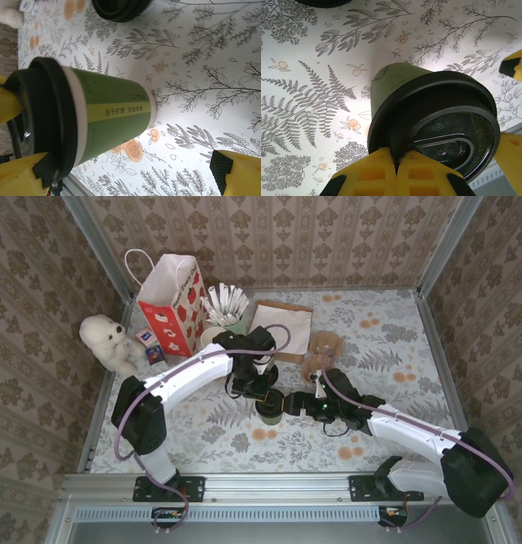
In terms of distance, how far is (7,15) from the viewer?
46.4cm

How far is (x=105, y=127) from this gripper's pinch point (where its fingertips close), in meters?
0.031

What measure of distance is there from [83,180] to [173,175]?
195 millimetres

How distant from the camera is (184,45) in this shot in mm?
153

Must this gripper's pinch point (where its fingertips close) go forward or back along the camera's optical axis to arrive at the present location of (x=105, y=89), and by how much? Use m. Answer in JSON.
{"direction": "forward", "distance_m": 0.027}

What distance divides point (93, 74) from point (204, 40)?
101 mm

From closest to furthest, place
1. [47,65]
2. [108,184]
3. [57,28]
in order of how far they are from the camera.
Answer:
1. [47,65]
2. [108,184]
3. [57,28]

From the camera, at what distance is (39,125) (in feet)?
0.284

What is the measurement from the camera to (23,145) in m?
0.107

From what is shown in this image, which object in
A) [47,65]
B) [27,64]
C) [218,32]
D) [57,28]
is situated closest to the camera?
[47,65]

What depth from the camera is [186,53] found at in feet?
0.500

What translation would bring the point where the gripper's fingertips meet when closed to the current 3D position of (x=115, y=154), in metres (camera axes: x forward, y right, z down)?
(0.135, -0.025, 0.046)

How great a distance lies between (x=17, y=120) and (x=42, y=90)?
0.171 feet

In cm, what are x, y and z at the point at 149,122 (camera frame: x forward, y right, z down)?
(17.1, 2.0, 2.6)

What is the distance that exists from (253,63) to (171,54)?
69mm

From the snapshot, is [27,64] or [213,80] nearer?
[213,80]

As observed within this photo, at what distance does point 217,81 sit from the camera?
136 millimetres

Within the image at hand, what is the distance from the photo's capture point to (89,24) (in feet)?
0.836

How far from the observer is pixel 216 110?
13.7 centimetres

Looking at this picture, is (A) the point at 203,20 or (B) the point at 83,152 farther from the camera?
(A) the point at 203,20

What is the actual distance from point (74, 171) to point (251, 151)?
0.303 m

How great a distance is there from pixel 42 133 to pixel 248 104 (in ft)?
0.474

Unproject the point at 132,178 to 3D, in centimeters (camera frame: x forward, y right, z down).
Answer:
(20.9, 0.0, 10.6)

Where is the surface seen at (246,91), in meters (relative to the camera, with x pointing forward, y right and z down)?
(0.122, 0.089, -0.004)

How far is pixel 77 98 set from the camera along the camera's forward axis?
0.095m

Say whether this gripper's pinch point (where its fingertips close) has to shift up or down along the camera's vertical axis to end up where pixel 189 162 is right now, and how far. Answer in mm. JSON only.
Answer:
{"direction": "down", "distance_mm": 28}

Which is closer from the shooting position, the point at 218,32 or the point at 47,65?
the point at 47,65
